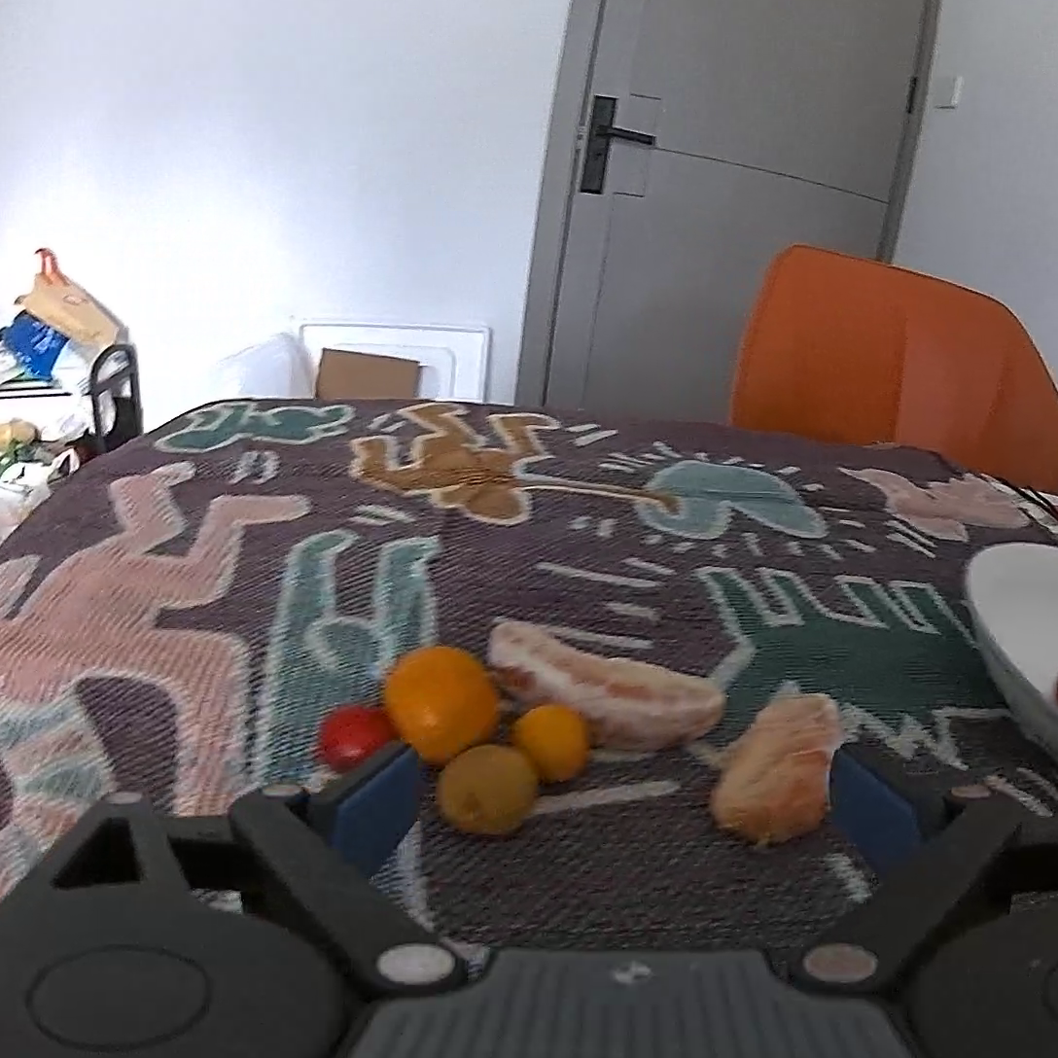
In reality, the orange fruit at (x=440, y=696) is 0.03 m wide.
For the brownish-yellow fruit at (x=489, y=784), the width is 0.03 m.
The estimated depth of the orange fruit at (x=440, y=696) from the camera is 0.21 m.
